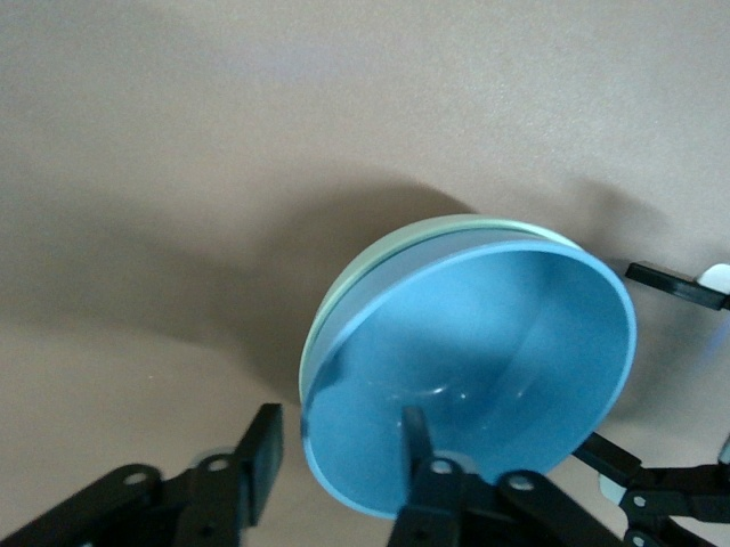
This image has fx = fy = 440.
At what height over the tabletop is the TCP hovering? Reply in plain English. I'd estimate 2.9 inches.
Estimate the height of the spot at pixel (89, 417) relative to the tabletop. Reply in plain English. It's 0.0 inches up.
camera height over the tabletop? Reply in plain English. It's 7.7 inches up.
